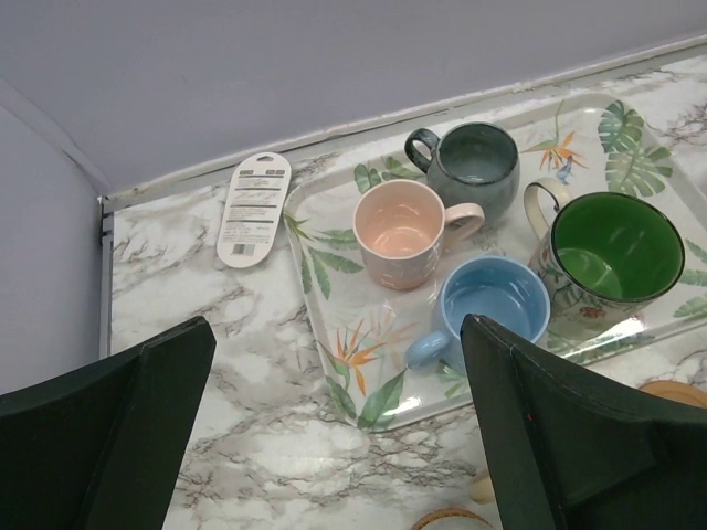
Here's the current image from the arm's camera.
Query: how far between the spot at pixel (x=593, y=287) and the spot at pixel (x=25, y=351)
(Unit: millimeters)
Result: About 569 mm
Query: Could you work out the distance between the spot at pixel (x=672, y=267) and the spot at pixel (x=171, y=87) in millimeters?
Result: About 530 mm
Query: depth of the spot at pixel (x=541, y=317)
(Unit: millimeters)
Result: About 368 mm
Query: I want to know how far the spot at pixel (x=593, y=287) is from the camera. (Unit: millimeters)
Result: About 439 mm
